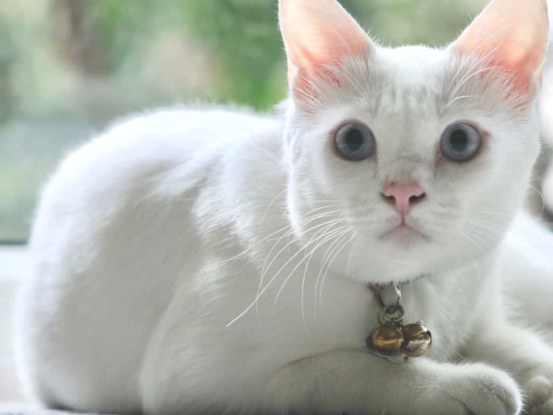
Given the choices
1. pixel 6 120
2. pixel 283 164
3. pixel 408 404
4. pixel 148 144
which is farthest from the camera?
pixel 6 120

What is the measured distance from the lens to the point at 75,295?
1475 millimetres

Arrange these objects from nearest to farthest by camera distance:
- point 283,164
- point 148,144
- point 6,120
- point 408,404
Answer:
point 408,404
point 283,164
point 148,144
point 6,120

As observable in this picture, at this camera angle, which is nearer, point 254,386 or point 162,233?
point 254,386

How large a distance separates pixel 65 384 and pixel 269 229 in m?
0.49

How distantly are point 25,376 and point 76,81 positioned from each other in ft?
2.80

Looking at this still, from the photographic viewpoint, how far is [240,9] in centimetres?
225

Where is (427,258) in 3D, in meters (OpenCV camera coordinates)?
(0.20, 0.07, 1.15)

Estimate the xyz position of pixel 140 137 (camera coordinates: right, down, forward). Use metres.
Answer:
(-0.25, -0.13, 1.59)

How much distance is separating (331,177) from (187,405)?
0.39 m

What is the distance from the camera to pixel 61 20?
7.37 ft

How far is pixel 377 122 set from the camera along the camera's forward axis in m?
1.14

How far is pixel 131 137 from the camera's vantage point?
1.61 meters

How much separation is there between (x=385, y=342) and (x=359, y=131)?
28 cm

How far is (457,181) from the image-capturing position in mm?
1109

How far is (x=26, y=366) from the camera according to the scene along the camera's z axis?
64.3 inches

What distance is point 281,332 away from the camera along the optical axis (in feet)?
3.99

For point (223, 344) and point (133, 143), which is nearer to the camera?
point (223, 344)

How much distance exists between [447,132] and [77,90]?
134 centimetres

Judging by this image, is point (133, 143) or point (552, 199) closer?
point (133, 143)

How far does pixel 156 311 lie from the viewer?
139 cm

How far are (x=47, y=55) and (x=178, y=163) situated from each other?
90 cm

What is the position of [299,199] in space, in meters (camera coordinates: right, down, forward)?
(0.03, -0.01, 1.21)
